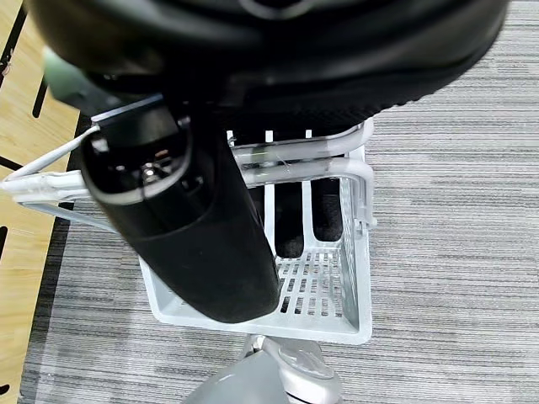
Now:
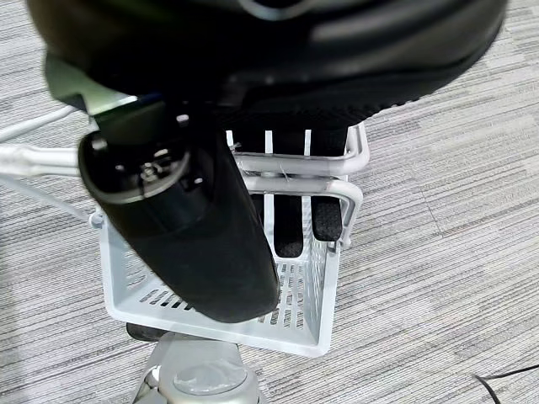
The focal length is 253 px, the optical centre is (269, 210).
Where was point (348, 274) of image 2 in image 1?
[428, 331]
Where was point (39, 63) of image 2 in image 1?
hidden
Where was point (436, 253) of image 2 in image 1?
[534, 346]
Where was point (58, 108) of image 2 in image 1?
hidden
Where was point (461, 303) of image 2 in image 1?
out of view
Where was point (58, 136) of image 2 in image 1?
hidden
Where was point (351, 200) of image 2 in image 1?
moved
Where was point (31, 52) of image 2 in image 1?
hidden
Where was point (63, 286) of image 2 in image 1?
hidden
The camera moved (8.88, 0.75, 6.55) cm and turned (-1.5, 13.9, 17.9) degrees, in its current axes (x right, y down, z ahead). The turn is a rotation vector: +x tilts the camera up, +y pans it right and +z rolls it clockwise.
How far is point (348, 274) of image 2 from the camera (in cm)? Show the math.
Same point in image 1: (428, 331)
Lens distortion: small
With the camera's turn undone = (428, 331) rotated by (1.5, -13.9, -17.9) degrees = (376, 270)
Shift in x = 376 - 348 = 28 px
Pixels from centre = 376 - 269 = 107 px
Depth = (focal length · move right - pixels from centre · move ahead) / shift = (253 · 8.88 - 107 · 6.55) / 28 = (2246.64 - 700.85) / 28 = 1545.79 / 28 = 55.2 cm
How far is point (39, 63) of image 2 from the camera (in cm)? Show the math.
Same point in image 1: hidden, so can't triangulate
Depth ≈ 61.9 cm
